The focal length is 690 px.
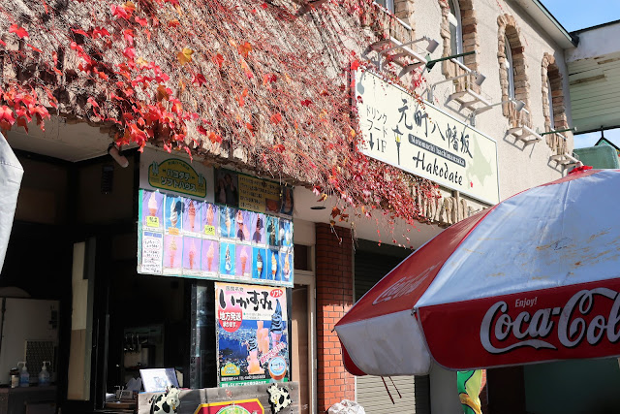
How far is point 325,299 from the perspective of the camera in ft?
30.4

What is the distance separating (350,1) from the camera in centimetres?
845

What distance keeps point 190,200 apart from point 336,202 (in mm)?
2170

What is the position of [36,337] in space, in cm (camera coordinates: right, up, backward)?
(-269, -128, -678)

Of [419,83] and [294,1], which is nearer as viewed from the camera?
[294,1]

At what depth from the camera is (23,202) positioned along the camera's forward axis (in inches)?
252

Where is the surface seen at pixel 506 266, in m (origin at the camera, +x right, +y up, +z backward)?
(0.98, -0.30, -3.46)

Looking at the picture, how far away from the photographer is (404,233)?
9.94 m

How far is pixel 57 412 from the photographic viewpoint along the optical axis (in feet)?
21.4

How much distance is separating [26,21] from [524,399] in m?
6.61

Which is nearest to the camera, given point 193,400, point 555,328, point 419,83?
point 555,328

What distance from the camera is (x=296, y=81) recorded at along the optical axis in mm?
7195

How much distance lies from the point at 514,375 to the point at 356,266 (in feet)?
9.78

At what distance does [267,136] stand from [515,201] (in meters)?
3.09

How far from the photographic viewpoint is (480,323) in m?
3.31

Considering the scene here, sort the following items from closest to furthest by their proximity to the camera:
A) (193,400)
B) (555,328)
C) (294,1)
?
1. (555,328)
2. (193,400)
3. (294,1)

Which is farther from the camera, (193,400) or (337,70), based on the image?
(337,70)

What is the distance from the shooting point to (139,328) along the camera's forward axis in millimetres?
7008

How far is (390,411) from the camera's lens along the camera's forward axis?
10.4m

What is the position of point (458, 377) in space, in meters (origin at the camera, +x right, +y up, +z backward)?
(1.47, -1.69, -6.84)

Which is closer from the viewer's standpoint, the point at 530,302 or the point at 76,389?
the point at 530,302

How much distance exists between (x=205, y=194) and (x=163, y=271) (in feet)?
3.05

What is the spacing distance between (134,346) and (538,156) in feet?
29.3
